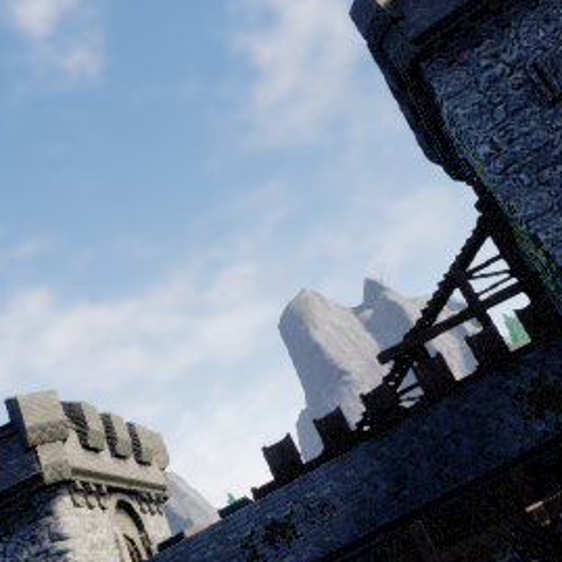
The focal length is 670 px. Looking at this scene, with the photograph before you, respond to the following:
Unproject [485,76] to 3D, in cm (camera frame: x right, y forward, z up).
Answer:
(659, 2106, 645)

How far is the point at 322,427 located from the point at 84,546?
889cm

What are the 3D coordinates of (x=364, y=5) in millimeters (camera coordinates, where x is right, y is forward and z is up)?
(2923, 22774, 9180)

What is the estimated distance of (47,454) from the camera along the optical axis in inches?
907

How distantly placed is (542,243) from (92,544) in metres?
18.0

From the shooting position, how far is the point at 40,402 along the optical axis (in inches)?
932

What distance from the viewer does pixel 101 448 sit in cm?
2618

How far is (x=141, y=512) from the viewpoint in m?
28.9

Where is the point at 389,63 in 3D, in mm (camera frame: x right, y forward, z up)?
(4107, 24708, 7903)

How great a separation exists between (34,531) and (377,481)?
37.7 ft

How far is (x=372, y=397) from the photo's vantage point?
2265 centimetres

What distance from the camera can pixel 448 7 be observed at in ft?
71.1

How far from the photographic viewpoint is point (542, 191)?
63.7 feet

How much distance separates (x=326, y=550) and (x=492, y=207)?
41.6 feet

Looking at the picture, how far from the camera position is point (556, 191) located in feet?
63.1

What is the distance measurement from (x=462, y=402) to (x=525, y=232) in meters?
5.63

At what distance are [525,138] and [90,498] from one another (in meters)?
19.4

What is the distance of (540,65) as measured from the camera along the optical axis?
20.2m
